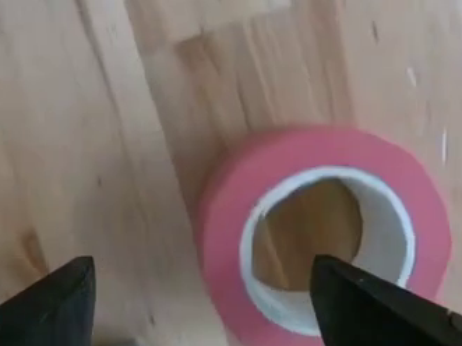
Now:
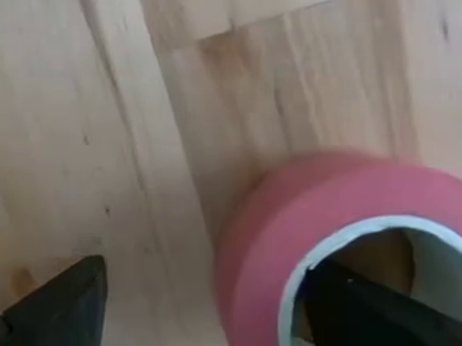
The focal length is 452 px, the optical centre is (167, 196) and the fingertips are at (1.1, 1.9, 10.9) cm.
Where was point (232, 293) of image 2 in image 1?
[197, 239]
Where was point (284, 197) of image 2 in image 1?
[240, 159]
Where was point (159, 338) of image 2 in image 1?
[144, 292]
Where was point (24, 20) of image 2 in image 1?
[34, 28]
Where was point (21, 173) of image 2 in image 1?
[30, 153]
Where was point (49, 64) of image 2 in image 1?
[54, 64]
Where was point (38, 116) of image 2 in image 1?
[44, 106]
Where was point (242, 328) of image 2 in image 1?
[212, 270]
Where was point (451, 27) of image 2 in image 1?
[380, 31]
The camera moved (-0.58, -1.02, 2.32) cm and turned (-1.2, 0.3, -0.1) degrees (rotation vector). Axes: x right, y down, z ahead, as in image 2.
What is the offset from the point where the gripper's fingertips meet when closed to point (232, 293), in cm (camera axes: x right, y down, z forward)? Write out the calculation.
Same point in image 1: (197, 239)
Lens distortion: small
Corrected for the turn = (197, 239) rotated by (1.2, -0.3, 0.1) degrees = (195, 230)
Parallax in y = 230 - 293 = -63 px
Pixels from centre = 230 - 196 = 34 px
Depth = (focal length · move down - pixels from centre · move ahead) / parallax = (452 · (-1.02) - 34 · 2.32) / (-63) = (-461.04 - 78.88) / (-63) = -539.92 / (-63) = 8.6 cm
Right of the camera = (x - centre x) · depth / focal length = (232 - 167) · 8.6 / 452 = 1.2 cm
Down from the camera = (y - centre y) · depth / focal length = (293 - 196) · 8.6 / 452 = 1.8 cm
Offset = (right, down, depth) - fingertips = (1.2, 1.8, 8.6) - (1.1, 1.9, 10.9) = (0.1, -0.1, -2.3) cm
Would closing now pinch that exact spot? yes
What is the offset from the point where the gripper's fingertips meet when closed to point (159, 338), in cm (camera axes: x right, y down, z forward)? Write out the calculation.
Same point in image 1: (144, 292)
Lens distortion: small
Corrected for the turn = (144, 292) rotated by (1.2, -0.3, 0.1) degrees = (142, 282)
Parallax in y = 282 - 338 = -56 px
Pixels from centre = 282 - 196 = 86 px
Depth = (focal length · move down - pixels from centre · move ahead) / parallax = (452 · (-1.02) - 86 · 2.32) / (-56) = (-461.04 - 199.52) / (-56) = -660.56 / (-56) = 11.8 cm
Right of the camera = (x - centre x) · depth / focal length = (159 - 167) · 11.8 / 452 = -0.2 cm
Down from the camera = (y - centre y) · depth / focal length = (338 - 196) · 11.8 / 452 = 3.7 cm
Offset = (right, down, depth) - fingertips = (-0.2, 3.7, 11.8) - (1.1, 1.9, 10.9) = (-1.3, 1.8, 0.9) cm
Would closing now pinch that exact spot? no
